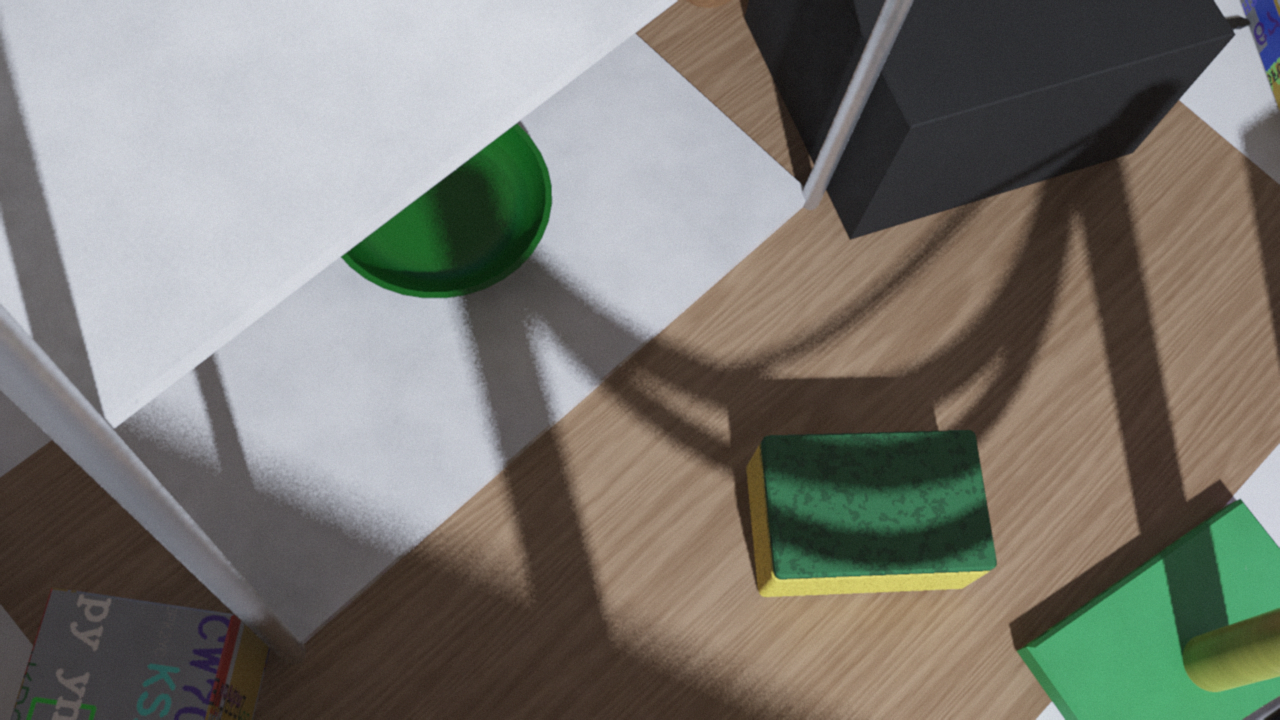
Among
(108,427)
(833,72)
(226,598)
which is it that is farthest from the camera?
(833,72)

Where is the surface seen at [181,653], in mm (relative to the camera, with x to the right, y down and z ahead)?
(-154, 98, 425)

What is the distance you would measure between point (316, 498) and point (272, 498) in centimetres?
1.7

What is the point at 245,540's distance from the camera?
0.51 m

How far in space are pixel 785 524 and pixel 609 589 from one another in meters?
0.08

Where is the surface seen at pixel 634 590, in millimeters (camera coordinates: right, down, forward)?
(-2, 95, 521)

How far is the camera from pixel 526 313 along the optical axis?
555 mm

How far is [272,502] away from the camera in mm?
513

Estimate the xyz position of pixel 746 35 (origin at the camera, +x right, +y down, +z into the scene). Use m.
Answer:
(0.053, -0.161, 0.630)

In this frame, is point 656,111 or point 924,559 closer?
point 924,559

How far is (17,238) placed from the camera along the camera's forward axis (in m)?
0.27

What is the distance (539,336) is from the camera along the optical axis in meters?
0.55

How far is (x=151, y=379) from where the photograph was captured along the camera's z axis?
25.6 cm

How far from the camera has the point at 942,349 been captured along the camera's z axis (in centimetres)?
57.5

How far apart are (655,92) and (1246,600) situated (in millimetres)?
343

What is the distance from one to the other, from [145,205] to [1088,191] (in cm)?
47.5

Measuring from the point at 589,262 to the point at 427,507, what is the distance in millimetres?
132

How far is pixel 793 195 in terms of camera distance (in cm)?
59.1

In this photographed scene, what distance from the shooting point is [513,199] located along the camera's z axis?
56.8 centimetres

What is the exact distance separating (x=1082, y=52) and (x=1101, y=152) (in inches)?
3.77

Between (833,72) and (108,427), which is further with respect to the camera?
(833,72)

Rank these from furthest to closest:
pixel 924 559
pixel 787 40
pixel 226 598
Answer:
1. pixel 787 40
2. pixel 924 559
3. pixel 226 598
